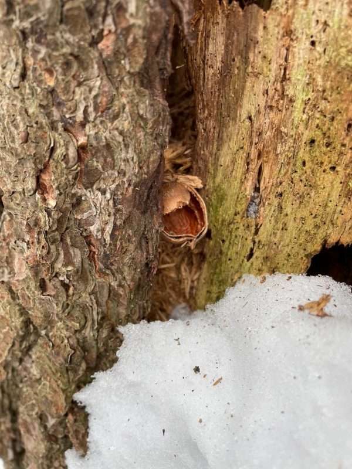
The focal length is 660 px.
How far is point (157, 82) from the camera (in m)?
0.224
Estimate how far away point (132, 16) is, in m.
0.208
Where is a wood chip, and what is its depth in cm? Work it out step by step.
Pixel: (317, 306)
Endpoints: (300, 310), (330, 299)
Size in pixels = √((330 − 300)² + (310 − 299)²) = 32 px
True size ≈ 1.2 cm
Depth = focal length × true size / size in pixels = 660 × 1.2 / 32 = 24.8 cm
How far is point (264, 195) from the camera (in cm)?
25.5
